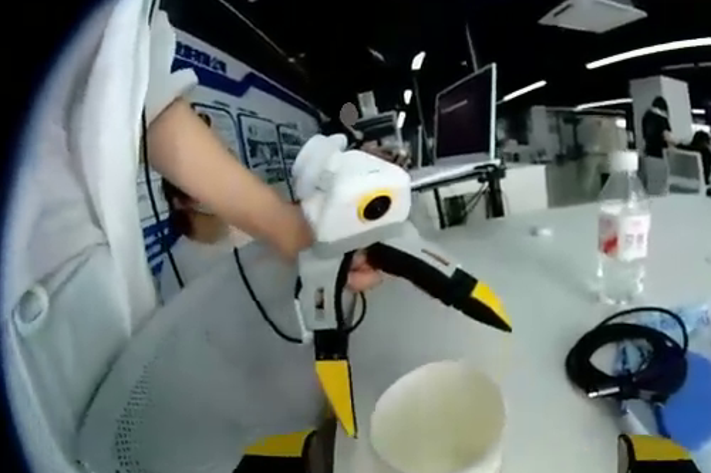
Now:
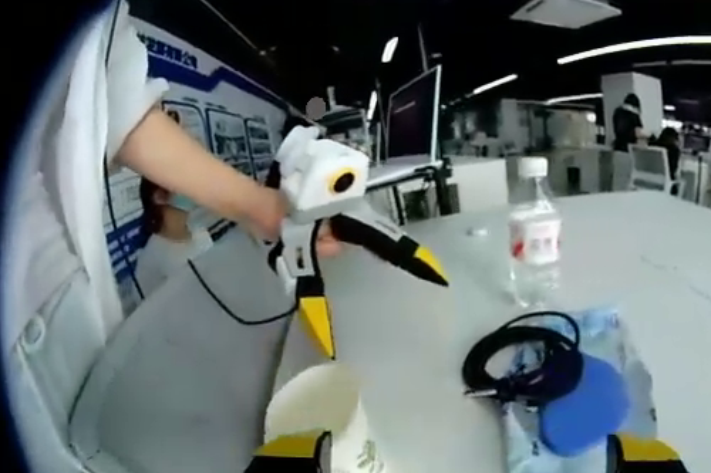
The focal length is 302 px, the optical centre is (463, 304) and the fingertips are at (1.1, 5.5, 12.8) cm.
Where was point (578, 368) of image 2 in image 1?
[685, 363]
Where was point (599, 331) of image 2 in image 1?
[692, 328]
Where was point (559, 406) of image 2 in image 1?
[674, 402]
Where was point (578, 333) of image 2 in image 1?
[683, 328]
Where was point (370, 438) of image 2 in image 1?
[500, 449]
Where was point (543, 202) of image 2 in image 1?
[634, 196]
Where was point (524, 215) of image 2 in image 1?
[617, 209]
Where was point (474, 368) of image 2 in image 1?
[580, 366]
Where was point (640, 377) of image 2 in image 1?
out of view
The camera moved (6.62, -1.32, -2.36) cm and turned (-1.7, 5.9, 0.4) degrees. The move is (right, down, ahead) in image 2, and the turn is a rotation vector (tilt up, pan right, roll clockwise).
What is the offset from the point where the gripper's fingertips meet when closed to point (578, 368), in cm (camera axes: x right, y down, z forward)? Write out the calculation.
In image 1: (685, 363)
Lens distortion: too large to triangulate
Depth ≈ 24.4 cm
Right of the camera ≈ 10.0 cm
Down from the camera ≈ 5.5 cm
From the fingertips = (right, down, depth) - fingertips = (10.0, 5.5, 24.4) - (1.1, 5.5, 12.8) = (8.9, 0.0, 11.6) cm
Between the fingers? no
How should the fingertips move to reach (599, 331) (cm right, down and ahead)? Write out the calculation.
In image 1: (692, 328)
Lens distortion: too large to triangulate
Depth ≈ 28.5 cm
Right of the camera ≈ 13.9 cm
Down from the camera ≈ 2.8 cm
From the fingertips = (right, down, depth) - fingertips = (13.9, 2.8, 28.5) - (1.1, 5.5, 12.8) = (12.8, -2.7, 15.7) cm
Between the fingers? no
